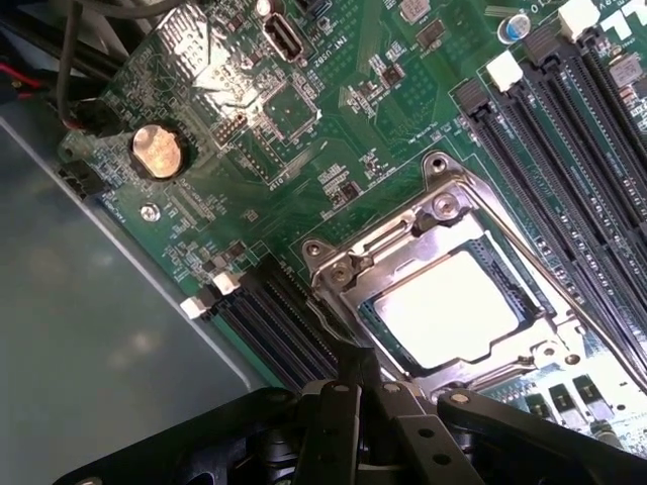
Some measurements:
Would a block dropped immediately to the image-right of the round coppery battery at (160, 151) crowd the space between the round coppery battery at (160, 151) and the cpu?
Answer: yes
Which side of the cpu, left or right in the image, would need padding to protect it from a sideways knock against the round coppery battery at (160, 151)?
Answer: left
